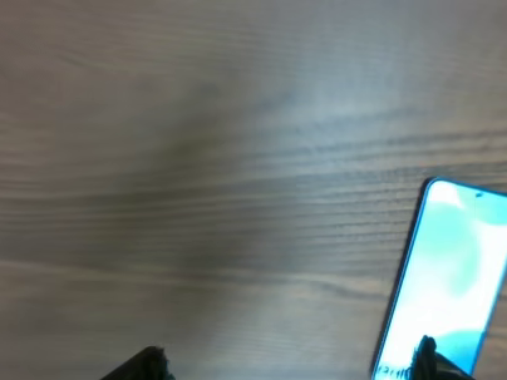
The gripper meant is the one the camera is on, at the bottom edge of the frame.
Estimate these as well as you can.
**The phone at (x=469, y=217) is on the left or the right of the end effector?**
right

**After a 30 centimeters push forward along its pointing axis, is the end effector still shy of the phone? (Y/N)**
N

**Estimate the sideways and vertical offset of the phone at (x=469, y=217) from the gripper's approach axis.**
right: 12.0 centimeters / down: 4.6 centimeters

